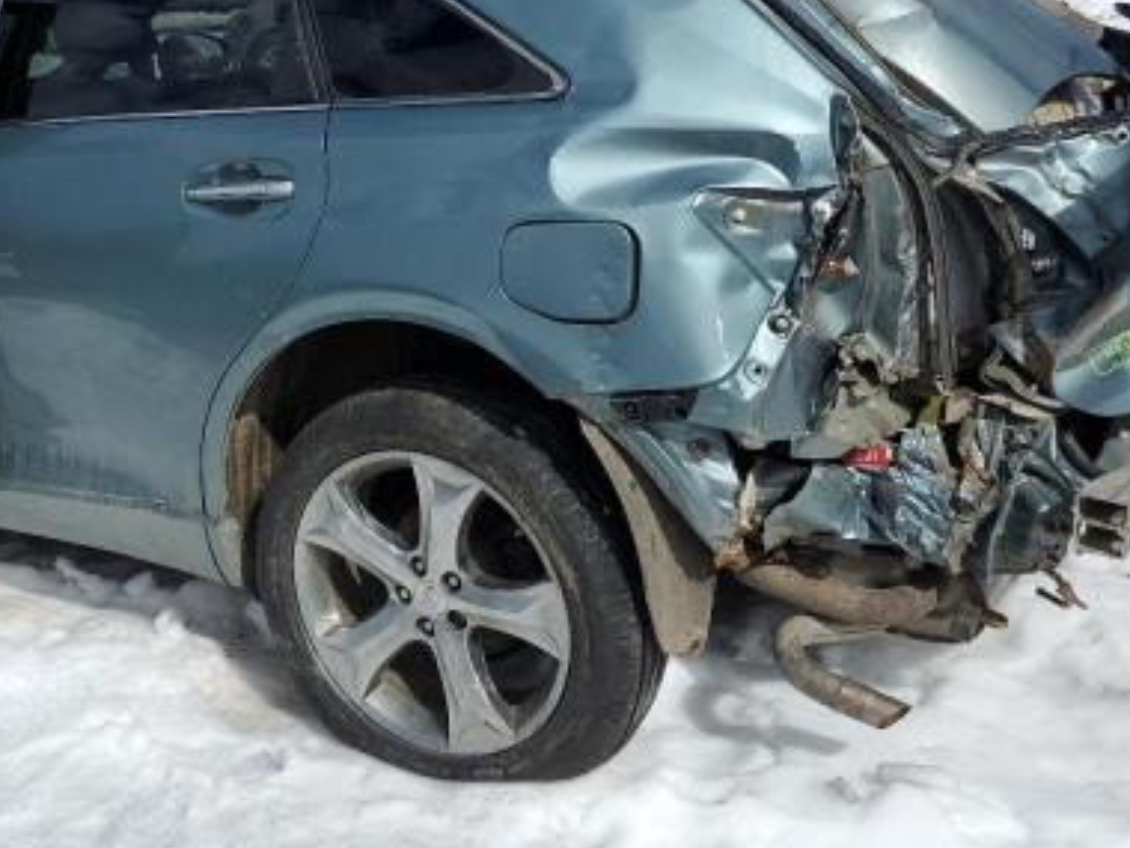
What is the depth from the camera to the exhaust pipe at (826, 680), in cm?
294.3
